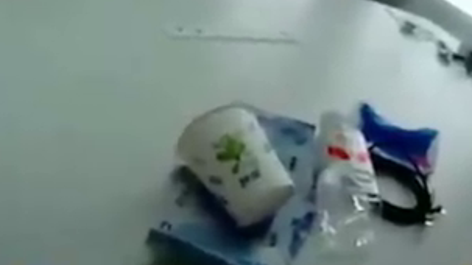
(1) To grasp the white paper cup, what opening width is needed (centimeters)?
Solution: about 6.1cm
(2) Estimate the physical length of the white paper cup from the picture. Report lengths in centimeters.
Solution: about 9.2cm
(3) How far away does the white paper cup sit from the point where this was shot (centimeters)?
Solution: about 24.5cm
